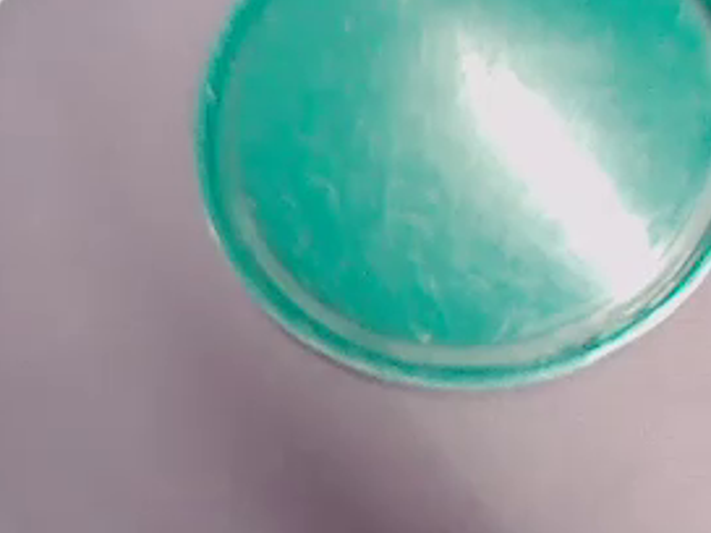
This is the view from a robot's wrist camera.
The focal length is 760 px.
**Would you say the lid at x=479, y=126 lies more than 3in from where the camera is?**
Yes

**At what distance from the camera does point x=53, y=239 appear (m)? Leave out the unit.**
0.123

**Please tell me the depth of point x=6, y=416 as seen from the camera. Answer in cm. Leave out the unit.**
12.4

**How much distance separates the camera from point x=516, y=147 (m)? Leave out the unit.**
0.104

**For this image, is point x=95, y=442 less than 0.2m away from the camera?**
Yes

